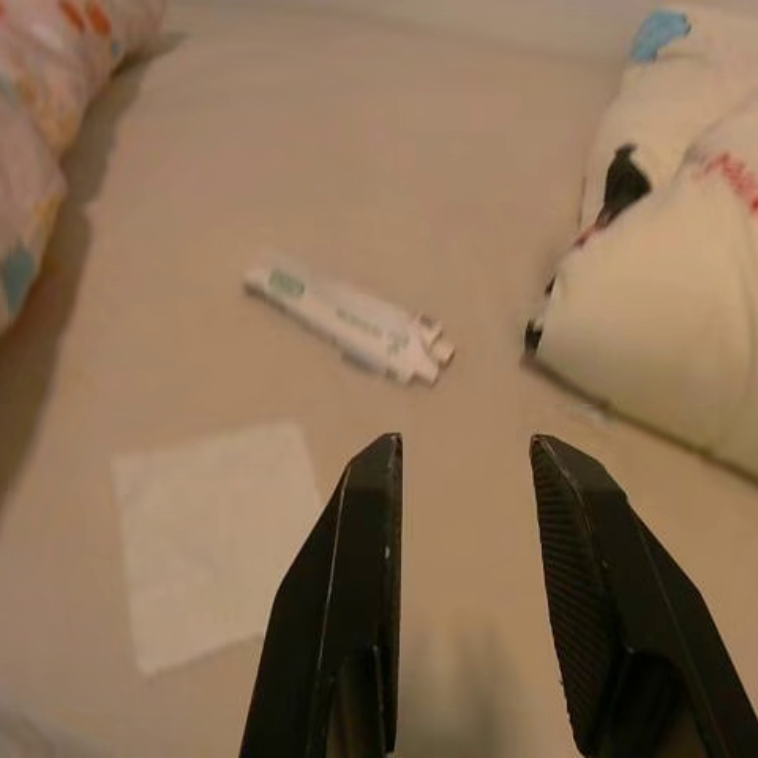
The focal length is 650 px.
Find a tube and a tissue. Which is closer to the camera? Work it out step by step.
Tube: pixel (349, 322), depth ≈ 41.0 cm
Tissue: pixel (220, 537), depth ≈ 31.6 cm
Depths: 31.6 < 41.0
Closer: tissue
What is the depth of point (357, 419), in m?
0.374
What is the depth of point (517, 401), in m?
0.398
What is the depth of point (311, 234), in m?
0.490
